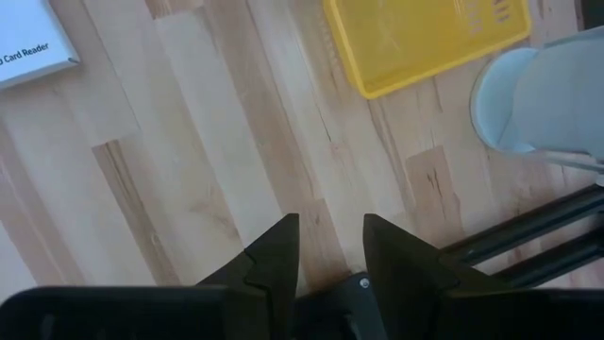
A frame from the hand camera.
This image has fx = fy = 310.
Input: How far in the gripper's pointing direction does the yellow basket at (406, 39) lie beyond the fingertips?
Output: Roughly 21.8 centimetres ahead of the tips.
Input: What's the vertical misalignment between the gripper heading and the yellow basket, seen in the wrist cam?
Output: 7.3 centimetres up relative to the gripper axis.
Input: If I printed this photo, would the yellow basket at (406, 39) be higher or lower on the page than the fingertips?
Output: In the photo, the yellow basket at (406, 39) appears higher than the fingertips.
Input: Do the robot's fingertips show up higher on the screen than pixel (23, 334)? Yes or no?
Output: Yes.
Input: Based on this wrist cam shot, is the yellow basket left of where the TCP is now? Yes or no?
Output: No
